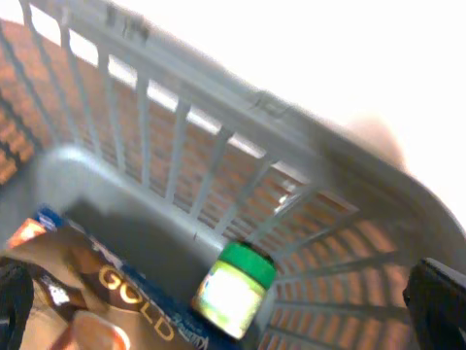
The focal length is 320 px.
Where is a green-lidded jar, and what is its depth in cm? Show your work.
Pixel: (235, 286)
Endpoints: (214, 323), (258, 251)
Apparent size = sqrt((258 - 214)^2 + (323 - 251)^2) = 84 px
Physical size: about 8.8 cm
Distance = focal length * physical size / apparent size = 320 * 8.8 / 84 = 33.5 cm
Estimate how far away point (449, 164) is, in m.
0.314
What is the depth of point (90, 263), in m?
0.262
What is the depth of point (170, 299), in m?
0.355
